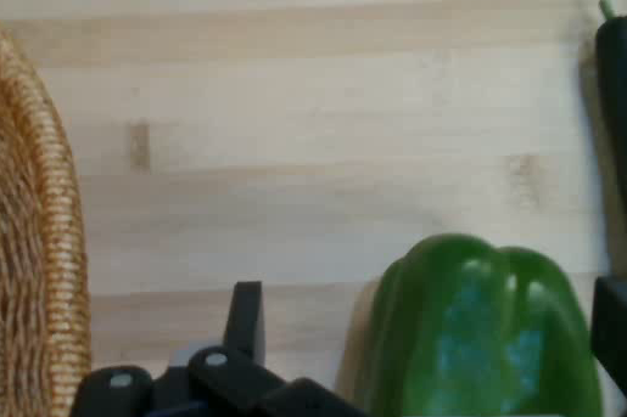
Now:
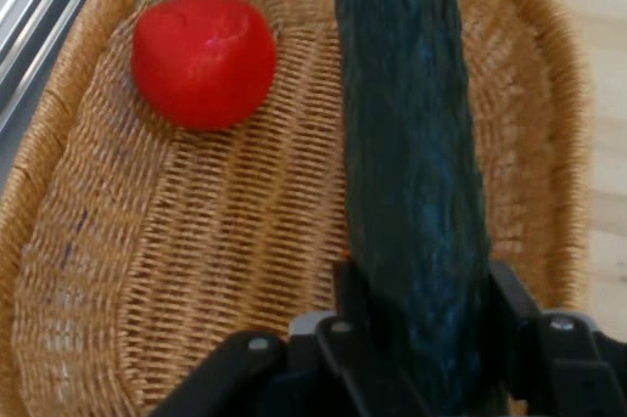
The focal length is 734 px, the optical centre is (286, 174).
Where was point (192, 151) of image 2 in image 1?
out of view
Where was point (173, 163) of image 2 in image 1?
out of view
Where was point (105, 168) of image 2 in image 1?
out of view
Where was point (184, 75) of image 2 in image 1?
out of view
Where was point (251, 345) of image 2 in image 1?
on the gripper
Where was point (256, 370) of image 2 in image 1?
on the gripper
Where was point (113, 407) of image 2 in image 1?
out of view
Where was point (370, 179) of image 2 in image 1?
moved
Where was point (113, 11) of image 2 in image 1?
out of view
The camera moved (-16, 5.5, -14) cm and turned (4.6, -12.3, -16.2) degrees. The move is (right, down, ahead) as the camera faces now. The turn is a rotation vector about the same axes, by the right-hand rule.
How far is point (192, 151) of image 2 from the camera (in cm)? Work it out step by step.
Match in image 1: out of view, so can't triangulate
Depth ≈ 43.2 cm
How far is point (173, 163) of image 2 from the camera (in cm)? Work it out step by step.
Match in image 1: out of view, so can't triangulate
Depth ≈ 42.8 cm
